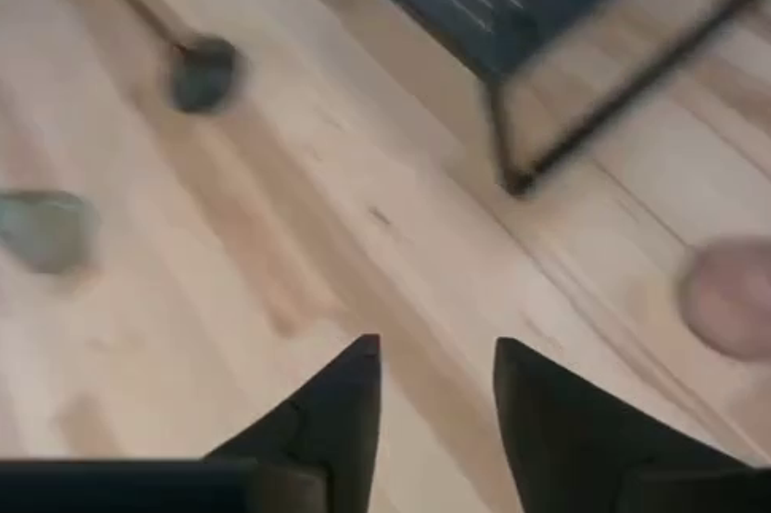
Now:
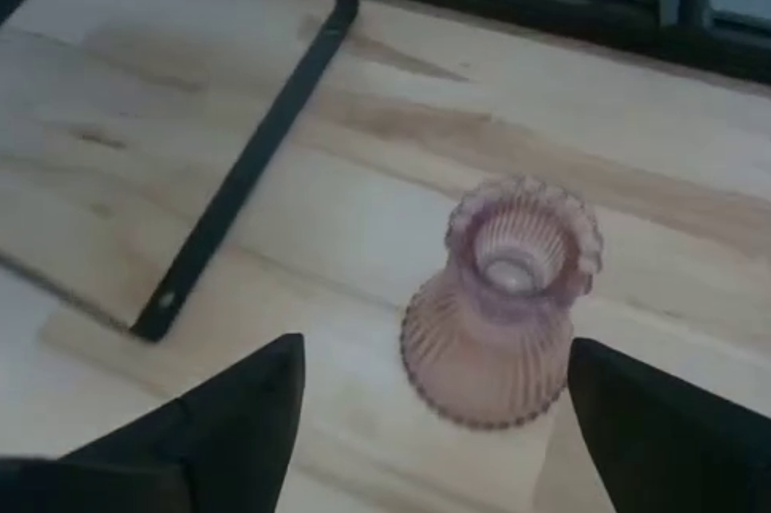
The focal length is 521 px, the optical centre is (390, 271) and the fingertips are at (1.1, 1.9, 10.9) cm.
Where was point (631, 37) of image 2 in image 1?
out of view
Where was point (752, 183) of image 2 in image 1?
out of view
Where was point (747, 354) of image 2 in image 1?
out of view
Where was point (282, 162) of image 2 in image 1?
[650, 106]
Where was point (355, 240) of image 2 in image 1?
[684, 189]
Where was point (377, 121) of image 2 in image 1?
[747, 101]
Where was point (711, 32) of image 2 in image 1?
out of view
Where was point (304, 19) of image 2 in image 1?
out of view
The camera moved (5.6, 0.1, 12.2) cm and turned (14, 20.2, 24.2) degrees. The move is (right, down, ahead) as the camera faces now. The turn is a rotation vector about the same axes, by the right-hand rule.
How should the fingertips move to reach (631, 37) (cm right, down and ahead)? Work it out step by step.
Match in image 1: out of view, so can't triangulate
Depth by eye ~ 26.4 cm
Right of the camera ~ 12.4 cm
Down from the camera ~ -12.0 cm
Offset = (right, down, depth) - fingertips = (12.4, -12.0, 26.4) - (1.1, 1.9, 10.9) = (11.3, -13.9, 15.5) cm
If I closed now, would that point be between the fingertips? no
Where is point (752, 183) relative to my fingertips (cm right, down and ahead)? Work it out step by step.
Match in image 1: out of view, so can't triangulate
Depth by eye ~ 23.2 cm
Right of the camera ~ 16.3 cm
Down from the camera ~ -4.0 cm
Offset = (right, down, depth) - fingertips = (16.3, -4.0, 23.2) - (1.1, 1.9, 10.9) = (15.2, -5.9, 12.3) cm
If I closed now, would that point be between the fingertips? no
